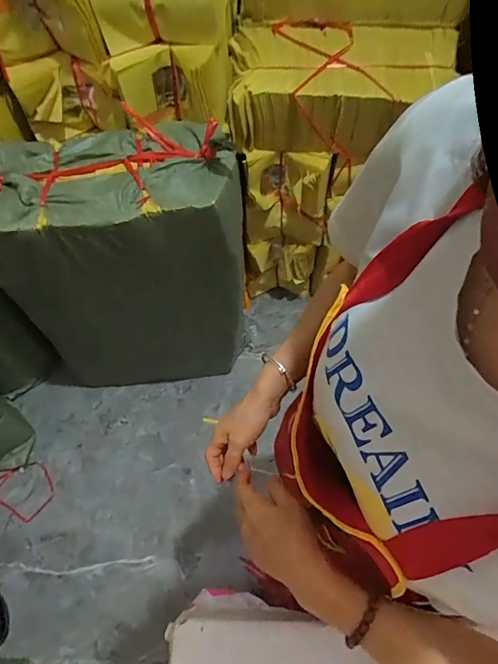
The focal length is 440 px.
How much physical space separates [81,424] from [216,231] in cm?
85.7

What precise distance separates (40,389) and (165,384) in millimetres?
450

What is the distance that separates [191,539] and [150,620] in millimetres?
228

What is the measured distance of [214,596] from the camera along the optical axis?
0.554 m

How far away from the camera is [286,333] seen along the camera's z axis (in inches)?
64.45

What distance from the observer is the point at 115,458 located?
4.773ft

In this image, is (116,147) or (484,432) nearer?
(484,432)

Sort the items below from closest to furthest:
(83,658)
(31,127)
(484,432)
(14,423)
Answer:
(484,432) < (31,127) < (83,658) < (14,423)

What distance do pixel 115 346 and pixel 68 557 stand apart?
0.644m

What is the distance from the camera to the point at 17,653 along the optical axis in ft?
4.079

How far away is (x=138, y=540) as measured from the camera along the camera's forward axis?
1.321m

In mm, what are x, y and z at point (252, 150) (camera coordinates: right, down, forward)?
(10, -469, 1132)

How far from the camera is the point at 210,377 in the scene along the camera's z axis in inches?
61.77

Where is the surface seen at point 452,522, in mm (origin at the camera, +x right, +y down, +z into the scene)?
(110, 103, 238)

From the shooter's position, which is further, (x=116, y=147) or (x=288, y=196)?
(x=288, y=196)

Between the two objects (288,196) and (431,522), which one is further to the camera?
(288,196)

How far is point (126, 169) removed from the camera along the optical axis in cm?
86.2

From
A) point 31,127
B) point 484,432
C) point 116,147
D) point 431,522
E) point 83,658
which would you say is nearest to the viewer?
point 484,432

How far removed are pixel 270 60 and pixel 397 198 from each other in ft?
3.051

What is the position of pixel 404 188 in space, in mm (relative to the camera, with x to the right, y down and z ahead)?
(94, -87, 267)

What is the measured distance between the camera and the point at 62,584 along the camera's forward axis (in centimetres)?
128.4

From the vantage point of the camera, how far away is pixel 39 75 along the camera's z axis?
0.936 meters

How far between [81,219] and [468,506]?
76.8 cm
